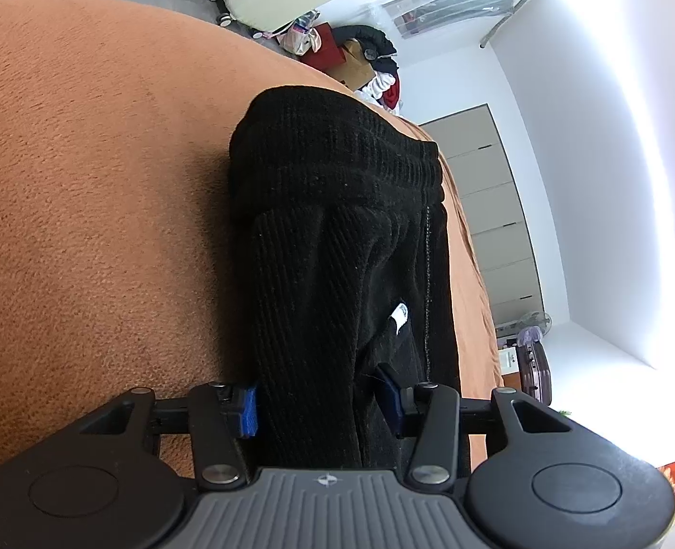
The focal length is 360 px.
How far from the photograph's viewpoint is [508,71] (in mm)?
3486

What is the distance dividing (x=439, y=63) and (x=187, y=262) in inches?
177.90

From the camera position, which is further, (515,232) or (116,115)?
(515,232)

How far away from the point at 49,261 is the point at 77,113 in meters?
0.070

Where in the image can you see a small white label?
(400, 317)

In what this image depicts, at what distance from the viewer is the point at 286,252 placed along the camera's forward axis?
0.131m

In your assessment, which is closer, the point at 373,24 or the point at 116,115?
the point at 116,115

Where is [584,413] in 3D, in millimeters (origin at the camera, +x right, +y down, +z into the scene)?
(2315, 1252, 2617)

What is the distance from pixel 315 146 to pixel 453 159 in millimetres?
4306

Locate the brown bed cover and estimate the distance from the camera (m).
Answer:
(76, 195), 0.115 m

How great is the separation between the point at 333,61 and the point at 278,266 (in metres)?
2.501

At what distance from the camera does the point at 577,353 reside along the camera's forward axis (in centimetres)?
353.7

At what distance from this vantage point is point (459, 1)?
2.142 metres

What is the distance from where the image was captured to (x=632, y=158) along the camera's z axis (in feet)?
7.188

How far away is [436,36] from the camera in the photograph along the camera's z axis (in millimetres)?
2950

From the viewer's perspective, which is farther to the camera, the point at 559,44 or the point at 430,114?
the point at 430,114

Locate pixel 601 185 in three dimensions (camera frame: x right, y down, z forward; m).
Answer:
(2.592, -0.923, 2.800)

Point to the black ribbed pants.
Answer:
[339,234]

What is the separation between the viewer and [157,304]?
142 mm

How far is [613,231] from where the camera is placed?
284.4 cm
